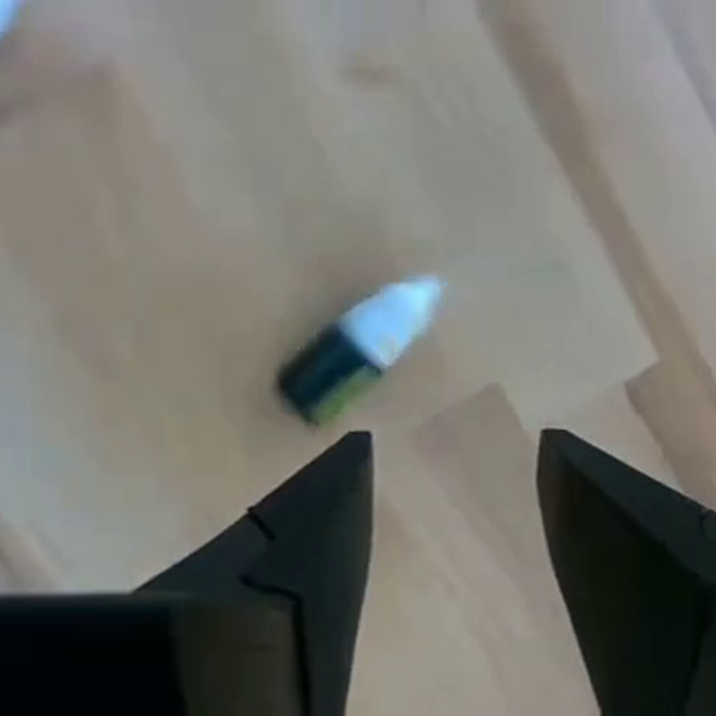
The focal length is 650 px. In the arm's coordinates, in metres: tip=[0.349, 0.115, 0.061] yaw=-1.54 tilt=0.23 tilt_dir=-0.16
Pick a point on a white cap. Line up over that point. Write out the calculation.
White cap: at (392, 317)
Spot straight below the gripper: (436, 386)
Offset right in the picture ≈ -0.011 m
Offset up in the picture ≈ 0.020 m
Picture right, in the arm's axes = (cos(yaw), sin(yaw)) = (cos(-1.54), sin(-1.54)) = (0.031, -1.000)
Picture up, in the arm's axes = (-sin(yaw), cos(yaw)) = (1.000, 0.031)
Move = offset right · picture right + offset up · picture up = -0.011 · (0.031, -1.000) + 0.020 · (1.000, 0.031) = (0.020, 0.012) m
Goal = tip + move = (0.349, 0.115) + (0.020, 0.012) = (0.369, 0.127) m
Length of the move = √(0.020² + 0.012²) = 0.023 m
Lined up to begin with (within 0.02 m)? 0.023 ≥ 0.02, so no
